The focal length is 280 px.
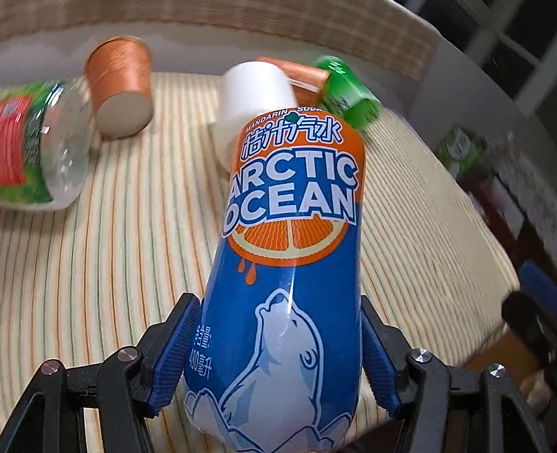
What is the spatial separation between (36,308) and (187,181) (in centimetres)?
14.4

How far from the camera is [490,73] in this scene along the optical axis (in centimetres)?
134.4

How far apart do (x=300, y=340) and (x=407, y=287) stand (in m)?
0.186

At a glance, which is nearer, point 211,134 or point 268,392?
point 268,392

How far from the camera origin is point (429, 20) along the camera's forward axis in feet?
3.473

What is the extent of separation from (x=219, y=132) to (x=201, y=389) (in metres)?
0.174

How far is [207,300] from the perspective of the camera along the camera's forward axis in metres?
0.089

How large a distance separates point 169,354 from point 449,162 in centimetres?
86.0

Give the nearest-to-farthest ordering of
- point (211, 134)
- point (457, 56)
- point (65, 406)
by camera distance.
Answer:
point (65, 406)
point (211, 134)
point (457, 56)

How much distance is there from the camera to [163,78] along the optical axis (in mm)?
287

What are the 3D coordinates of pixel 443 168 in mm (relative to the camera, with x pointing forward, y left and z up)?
(401, -272, 96)

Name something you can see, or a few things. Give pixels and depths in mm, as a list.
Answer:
- Arctic Ocean cup (294, 259): 82 mm

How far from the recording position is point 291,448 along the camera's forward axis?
6.3 cm

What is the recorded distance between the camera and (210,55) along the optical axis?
13.19 inches

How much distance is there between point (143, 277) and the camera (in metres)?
0.152

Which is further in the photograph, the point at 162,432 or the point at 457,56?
the point at 457,56

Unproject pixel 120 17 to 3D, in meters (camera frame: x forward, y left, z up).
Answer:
(0.235, 0.195, 0.262)

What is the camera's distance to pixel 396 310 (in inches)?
8.01
